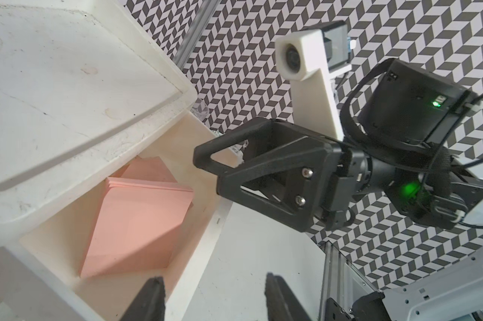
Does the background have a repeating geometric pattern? Yes, it has a repeating geometric pattern.
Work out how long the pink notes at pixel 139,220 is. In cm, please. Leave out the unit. 12.5
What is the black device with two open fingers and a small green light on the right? A robot gripper
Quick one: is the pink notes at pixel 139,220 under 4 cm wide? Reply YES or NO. NO
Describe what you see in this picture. A black robot gripper with a small camera mounted on it is beside an open white compartment holding a pink, paper-like item, with a black, white and grey geometric pattern behind.
